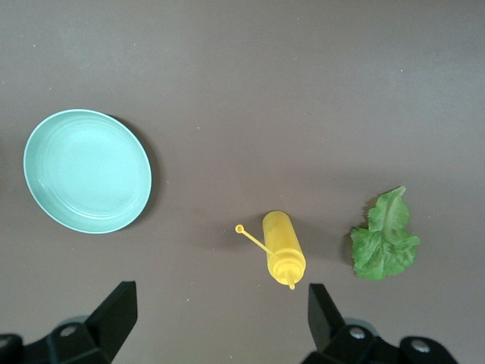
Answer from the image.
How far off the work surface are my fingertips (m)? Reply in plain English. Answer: The drop is 0.323 metres.
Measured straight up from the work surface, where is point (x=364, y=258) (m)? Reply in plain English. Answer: It's 0.022 metres up.
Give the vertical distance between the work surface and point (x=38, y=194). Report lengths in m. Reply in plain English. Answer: Its height is 0.022 metres.
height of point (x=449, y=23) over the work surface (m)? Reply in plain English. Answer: Its height is 0.000 metres.
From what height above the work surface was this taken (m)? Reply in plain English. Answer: It's 0.466 metres up.
